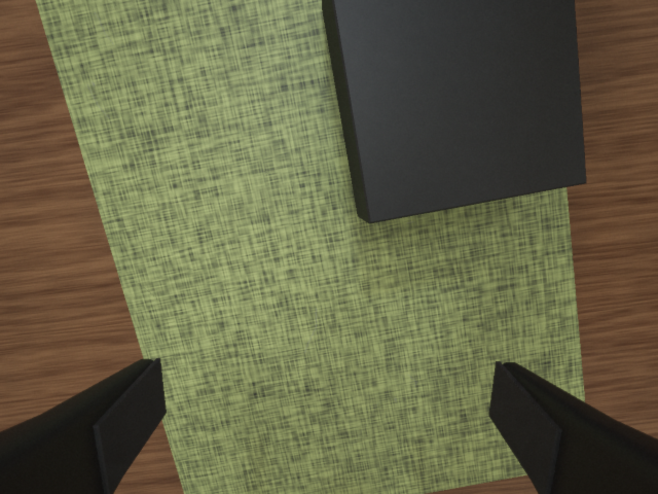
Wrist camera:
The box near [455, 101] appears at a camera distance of 140 mm.
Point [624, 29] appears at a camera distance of 191 mm.
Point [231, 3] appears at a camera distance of 184 mm.
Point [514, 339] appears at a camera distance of 216 mm.
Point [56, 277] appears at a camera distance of 209 mm.
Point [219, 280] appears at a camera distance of 208 mm.
